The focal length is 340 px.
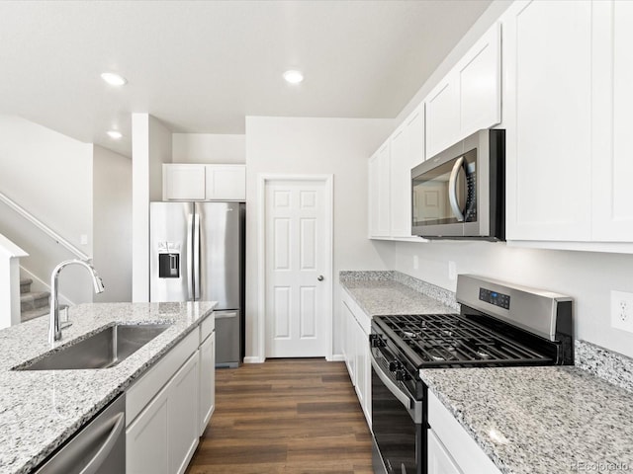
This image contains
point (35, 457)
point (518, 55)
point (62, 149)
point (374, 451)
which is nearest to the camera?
point (35, 457)

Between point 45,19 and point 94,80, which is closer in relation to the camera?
point 45,19

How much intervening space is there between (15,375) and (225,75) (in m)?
2.40

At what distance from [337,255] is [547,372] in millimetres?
2627

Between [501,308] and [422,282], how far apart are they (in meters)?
1.30

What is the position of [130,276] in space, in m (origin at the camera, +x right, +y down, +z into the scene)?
(-3.19, 0.69, 5.76)

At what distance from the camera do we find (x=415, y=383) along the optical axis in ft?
4.24

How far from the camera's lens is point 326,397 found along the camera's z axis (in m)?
2.85

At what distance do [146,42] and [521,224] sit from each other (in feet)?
8.19

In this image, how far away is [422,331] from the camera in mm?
1758

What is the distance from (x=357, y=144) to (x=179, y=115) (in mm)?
1960

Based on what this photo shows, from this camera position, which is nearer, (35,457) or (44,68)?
(35,457)

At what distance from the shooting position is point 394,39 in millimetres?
2221

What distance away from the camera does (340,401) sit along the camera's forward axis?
9.12ft

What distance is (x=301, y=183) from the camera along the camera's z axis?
3770 millimetres

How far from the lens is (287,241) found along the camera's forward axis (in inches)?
148

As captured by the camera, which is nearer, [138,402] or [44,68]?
[138,402]

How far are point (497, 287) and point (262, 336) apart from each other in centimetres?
264

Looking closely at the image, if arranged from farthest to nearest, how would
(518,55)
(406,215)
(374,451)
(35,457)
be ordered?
(406,215)
(374,451)
(518,55)
(35,457)

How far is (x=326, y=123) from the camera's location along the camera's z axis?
3750 millimetres

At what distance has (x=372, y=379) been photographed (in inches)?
76.9

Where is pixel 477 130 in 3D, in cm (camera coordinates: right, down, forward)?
(67, -44, 139)

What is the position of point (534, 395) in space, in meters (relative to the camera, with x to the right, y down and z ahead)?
(0.68, 0.50, 1.05)
